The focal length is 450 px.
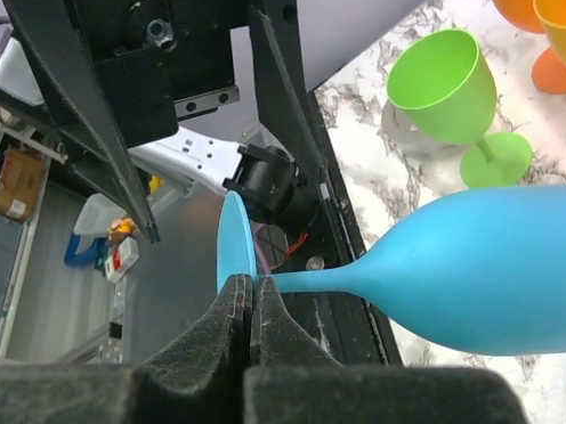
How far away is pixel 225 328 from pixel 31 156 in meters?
2.734

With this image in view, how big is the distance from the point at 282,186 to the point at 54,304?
8.354ft

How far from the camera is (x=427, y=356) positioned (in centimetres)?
45.4

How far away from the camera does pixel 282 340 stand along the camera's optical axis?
8.7 centimetres

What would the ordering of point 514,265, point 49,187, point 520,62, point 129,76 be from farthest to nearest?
point 49,187 → point 520,62 → point 129,76 → point 514,265

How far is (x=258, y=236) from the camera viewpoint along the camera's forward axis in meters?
0.710

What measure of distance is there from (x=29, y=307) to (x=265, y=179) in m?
2.484

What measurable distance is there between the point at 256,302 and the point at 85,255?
9.490 feet

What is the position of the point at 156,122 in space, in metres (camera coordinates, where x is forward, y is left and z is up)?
(0.242, 0.068, 0.048)

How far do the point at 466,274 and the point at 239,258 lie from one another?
8.3 centimetres

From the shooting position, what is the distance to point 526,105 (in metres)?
0.504

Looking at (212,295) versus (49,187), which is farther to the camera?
(49,187)

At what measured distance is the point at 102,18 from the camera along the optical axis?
209mm

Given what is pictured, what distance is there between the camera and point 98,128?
181mm

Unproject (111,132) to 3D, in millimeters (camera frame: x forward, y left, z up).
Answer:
(183, 71, 33)

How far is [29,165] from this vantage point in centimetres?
239.1

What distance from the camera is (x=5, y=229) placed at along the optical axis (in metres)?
2.158

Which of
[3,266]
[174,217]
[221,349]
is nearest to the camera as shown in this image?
[221,349]

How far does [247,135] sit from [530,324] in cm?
75.7

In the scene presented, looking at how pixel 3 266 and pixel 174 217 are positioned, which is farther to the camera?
pixel 3 266

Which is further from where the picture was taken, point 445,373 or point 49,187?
point 49,187

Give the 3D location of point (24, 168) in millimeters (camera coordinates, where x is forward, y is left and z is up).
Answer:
(2360, 1389, 236)

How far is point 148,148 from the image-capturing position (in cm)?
54.2
